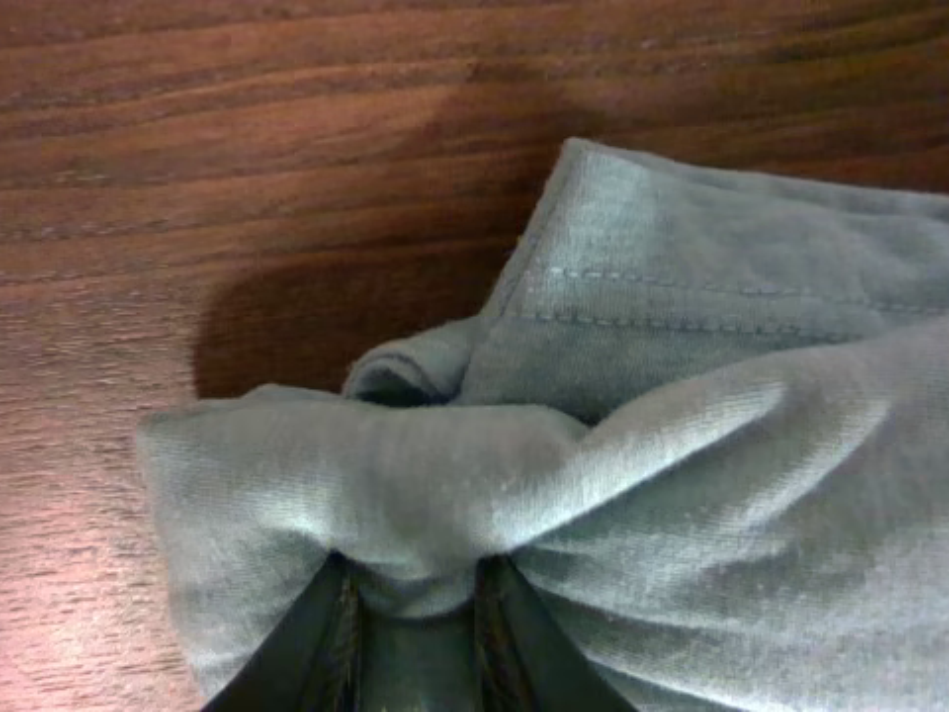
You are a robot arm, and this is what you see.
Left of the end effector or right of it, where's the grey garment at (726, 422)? right
